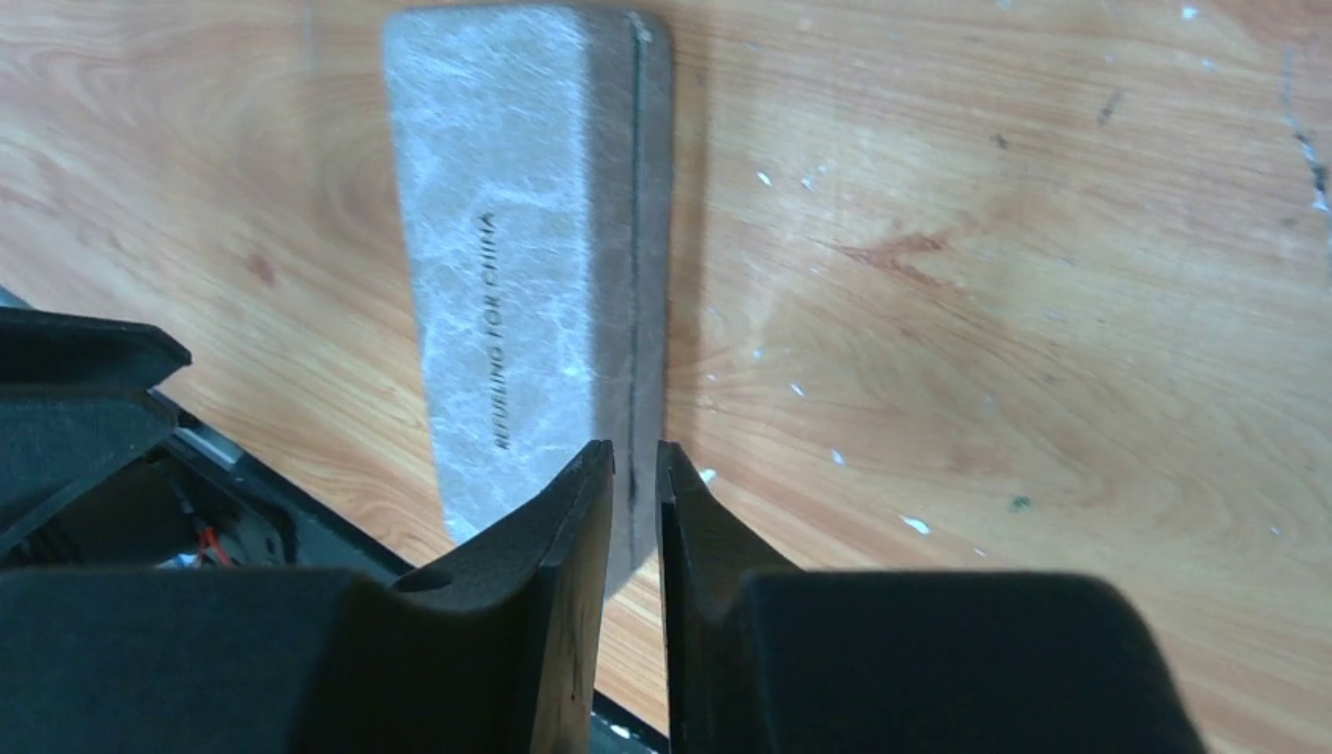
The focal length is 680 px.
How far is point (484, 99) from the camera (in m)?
0.152
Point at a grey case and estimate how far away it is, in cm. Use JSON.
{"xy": [530, 85], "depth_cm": 14.5}
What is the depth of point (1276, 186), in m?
0.117
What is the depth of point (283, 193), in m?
0.262
